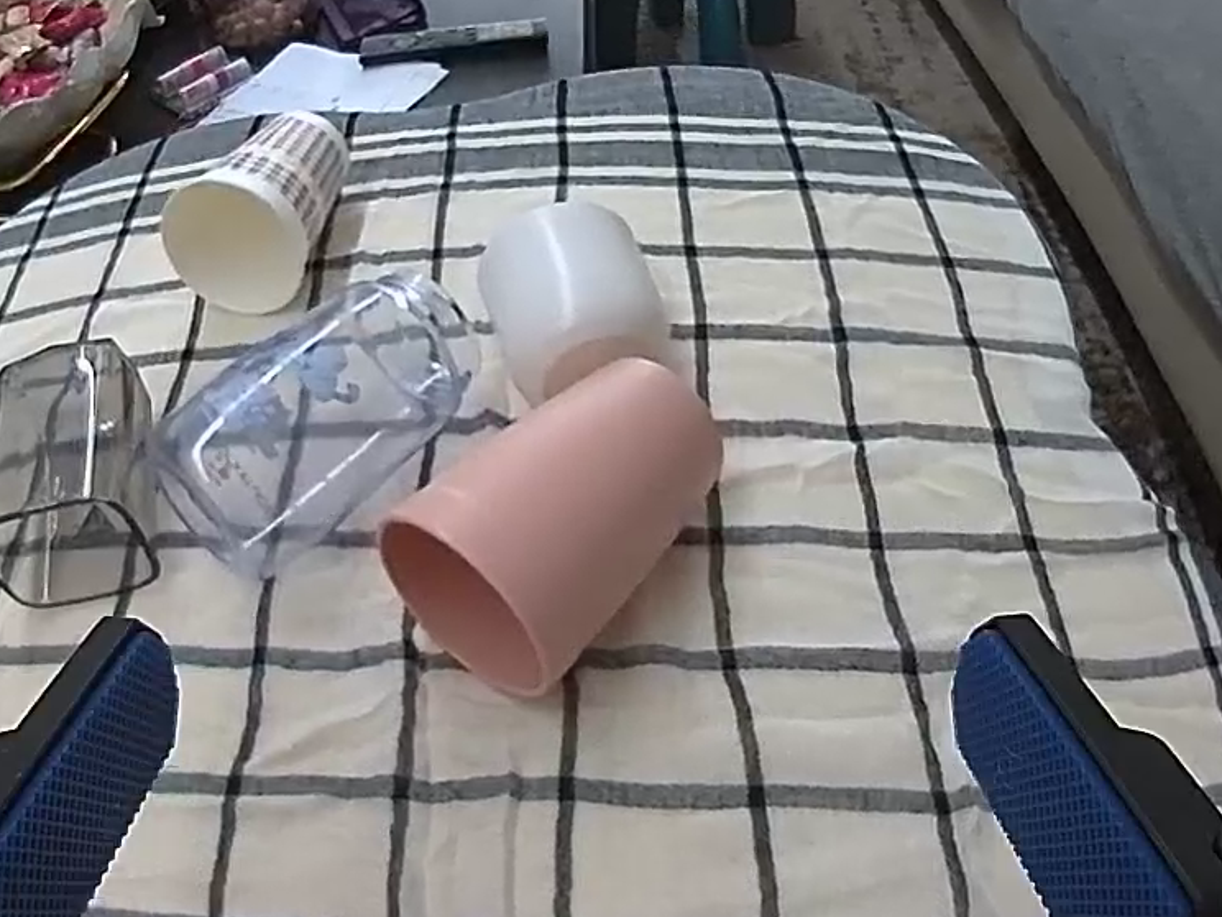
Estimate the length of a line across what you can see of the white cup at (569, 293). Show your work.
Physical size ≈ 6.4 cm
Edge pixels: (490, 320), (649, 268)
Size in pixels = sqrt((649 - 490)^2 + (320 - 268)^2) = 167 px
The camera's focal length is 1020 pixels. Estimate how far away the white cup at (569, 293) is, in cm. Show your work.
Depth = focal length * physical size / size in pixels = 1020 * 6.4 / 167 = 39.1 cm
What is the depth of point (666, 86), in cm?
57.4
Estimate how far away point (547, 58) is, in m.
0.787
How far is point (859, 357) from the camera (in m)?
0.415
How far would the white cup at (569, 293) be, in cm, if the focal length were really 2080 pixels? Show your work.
Depth = focal length * physical size / size in pixels = 2080 * 6.4 / 167 = 79.7 cm
